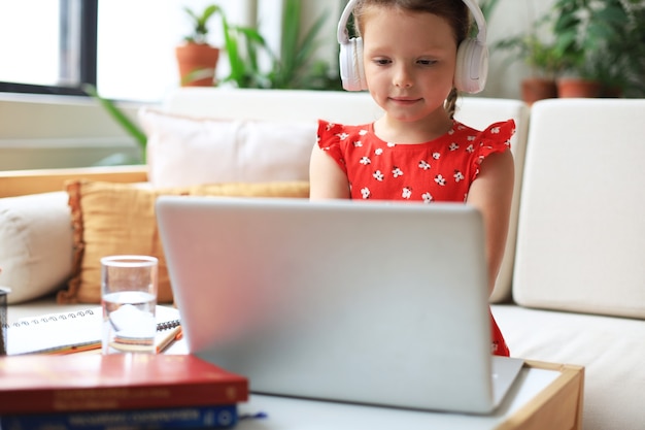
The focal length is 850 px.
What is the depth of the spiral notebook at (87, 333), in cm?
124.1
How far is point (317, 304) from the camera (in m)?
0.861
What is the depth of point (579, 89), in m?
3.174
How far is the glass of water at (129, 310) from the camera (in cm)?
108.1
